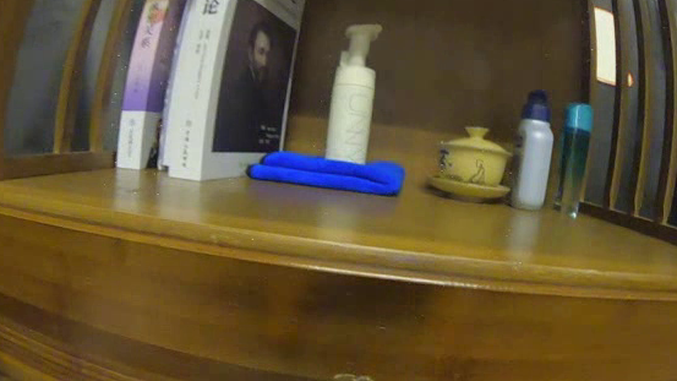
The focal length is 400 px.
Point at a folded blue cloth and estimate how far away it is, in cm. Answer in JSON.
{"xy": [327, 172], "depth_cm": 35.5}
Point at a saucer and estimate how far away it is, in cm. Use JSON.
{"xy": [471, 191], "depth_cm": 37.2}
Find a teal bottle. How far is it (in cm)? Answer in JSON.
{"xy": [576, 154], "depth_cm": 38.7}
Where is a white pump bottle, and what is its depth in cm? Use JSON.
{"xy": [353, 97], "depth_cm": 38.6}
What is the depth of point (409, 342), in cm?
15.8
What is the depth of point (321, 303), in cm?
15.8
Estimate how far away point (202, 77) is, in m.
0.289
